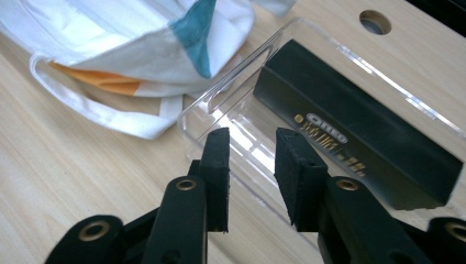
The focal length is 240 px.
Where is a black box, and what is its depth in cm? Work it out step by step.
Pixel: (408, 169)
Edges: (264, 66), (448, 199)
Size in pixels = sqrt((448 - 264)^2 + (199 - 66)^2) = 227 px
Physical size: about 18.3 cm
Depth = focal length * physical size / size in pixels = 240 * 18.3 / 227 = 19.3 cm
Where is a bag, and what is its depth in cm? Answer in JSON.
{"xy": [143, 47], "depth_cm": 17.9}
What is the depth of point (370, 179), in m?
0.23
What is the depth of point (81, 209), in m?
0.21
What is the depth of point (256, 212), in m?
0.22
